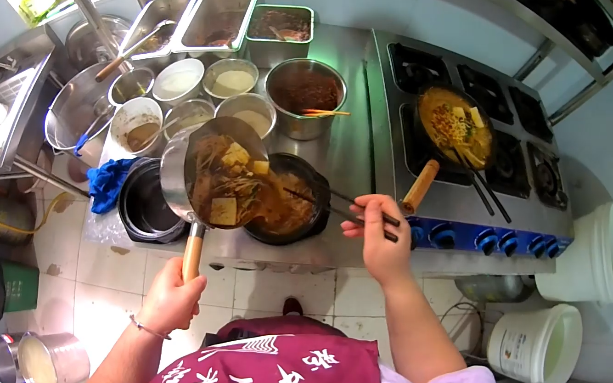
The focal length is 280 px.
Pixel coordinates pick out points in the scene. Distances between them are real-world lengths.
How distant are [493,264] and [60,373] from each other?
6.597 ft

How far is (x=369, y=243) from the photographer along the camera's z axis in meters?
0.330

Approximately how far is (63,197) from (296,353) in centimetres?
200.5

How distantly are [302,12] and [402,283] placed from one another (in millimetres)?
803

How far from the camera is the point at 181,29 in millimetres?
639

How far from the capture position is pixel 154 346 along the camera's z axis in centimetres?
27.5

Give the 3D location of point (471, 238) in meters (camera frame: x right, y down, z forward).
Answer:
(0.402, 0.098, 0.595)

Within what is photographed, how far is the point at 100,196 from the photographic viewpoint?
1.886ft

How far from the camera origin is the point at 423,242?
59.0 centimetres

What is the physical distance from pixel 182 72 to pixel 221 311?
1.134 meters

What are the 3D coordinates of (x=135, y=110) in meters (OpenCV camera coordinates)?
(-0.427, -0.223, 0.614)

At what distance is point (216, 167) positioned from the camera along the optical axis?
0.487 meters

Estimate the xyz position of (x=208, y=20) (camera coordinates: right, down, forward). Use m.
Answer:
(-0.274, -0.539, 0.719)

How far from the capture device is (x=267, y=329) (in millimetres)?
408

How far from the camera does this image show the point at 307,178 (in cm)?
58.9

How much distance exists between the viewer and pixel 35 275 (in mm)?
1229
